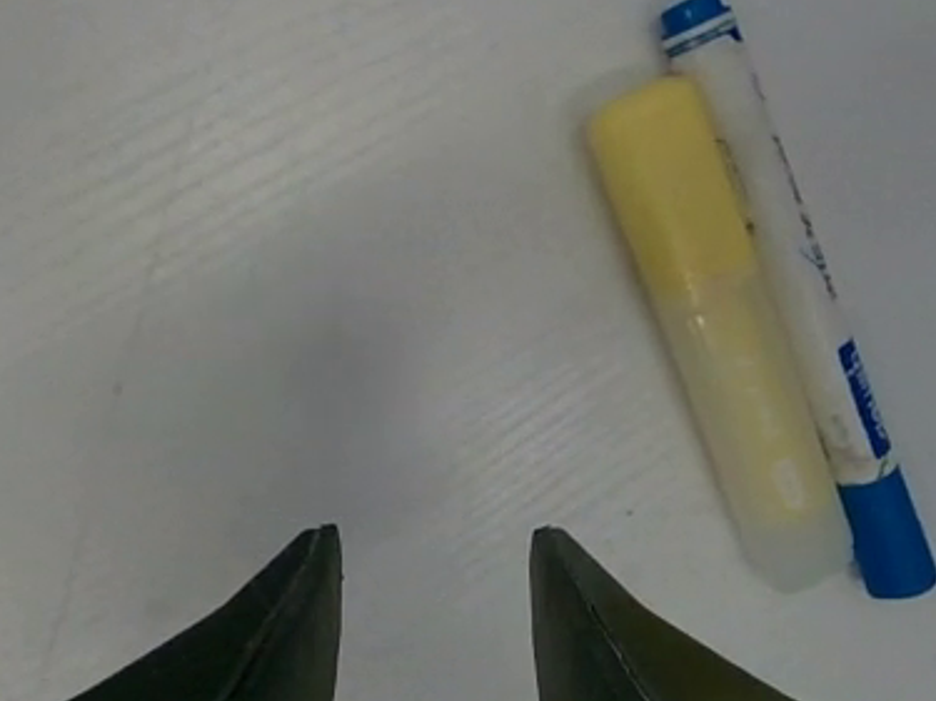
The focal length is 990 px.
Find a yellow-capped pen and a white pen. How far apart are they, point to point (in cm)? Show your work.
Yellow-capped pen: at (667, 185), depth: about 20.1 cm
White pen: at (702, 36), depth: about 20.0 cm
Difference across the image: about 3.1 cm
Depth difference = 20.1 - 20.0 = 0.1 cm
Distance = sqrt(difference across the image^2 + depth difference^2) = sqrt(3.1^2 + 0.1^2) = 3.1 cm
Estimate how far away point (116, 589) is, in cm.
21.5
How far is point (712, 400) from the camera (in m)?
0.215
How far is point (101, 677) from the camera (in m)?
0.217
